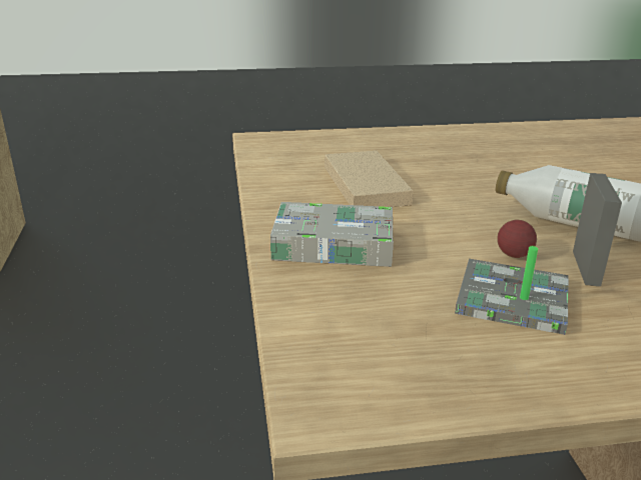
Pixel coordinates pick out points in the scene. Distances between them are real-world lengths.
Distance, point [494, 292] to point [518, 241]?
89 millimetres
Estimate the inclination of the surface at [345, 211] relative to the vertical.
90 deg
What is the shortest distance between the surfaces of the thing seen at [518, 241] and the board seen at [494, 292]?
25 millimetres
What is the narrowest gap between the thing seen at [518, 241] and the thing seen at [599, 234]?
46 millimetres
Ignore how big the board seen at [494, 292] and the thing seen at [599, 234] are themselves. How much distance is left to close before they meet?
19 millimetres
